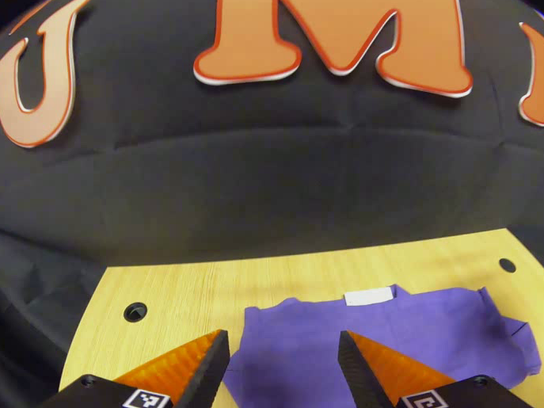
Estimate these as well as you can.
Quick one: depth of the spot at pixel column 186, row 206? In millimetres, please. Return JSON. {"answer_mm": 393}
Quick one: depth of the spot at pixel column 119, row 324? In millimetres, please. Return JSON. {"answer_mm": 411}
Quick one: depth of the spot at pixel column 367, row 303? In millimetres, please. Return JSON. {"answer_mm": 407}
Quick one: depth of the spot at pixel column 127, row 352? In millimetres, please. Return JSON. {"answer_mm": 346}
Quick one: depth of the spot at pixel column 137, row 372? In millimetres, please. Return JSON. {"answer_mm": 78}
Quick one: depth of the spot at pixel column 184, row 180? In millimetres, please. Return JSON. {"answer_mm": 358}
